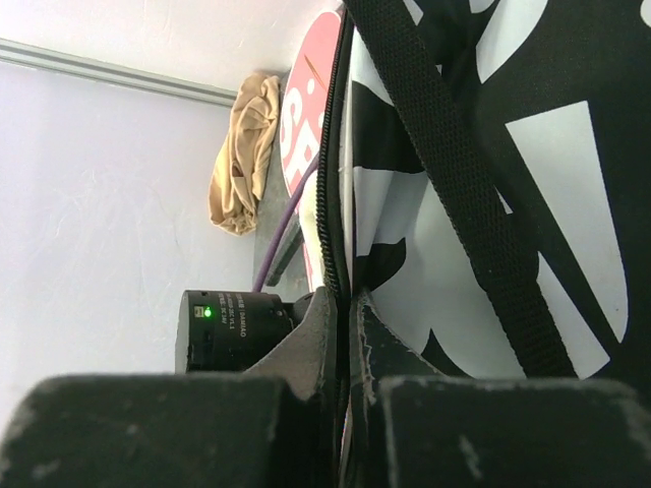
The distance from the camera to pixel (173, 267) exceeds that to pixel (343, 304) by 794 millimetres.
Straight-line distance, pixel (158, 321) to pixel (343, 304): 862 millimetres.
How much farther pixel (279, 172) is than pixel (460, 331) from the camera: 615 millimetres.
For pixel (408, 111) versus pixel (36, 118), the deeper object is pixel (36, 118).
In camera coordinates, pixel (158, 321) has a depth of 906 millimetres.
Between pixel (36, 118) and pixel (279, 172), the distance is 474 millimetres.
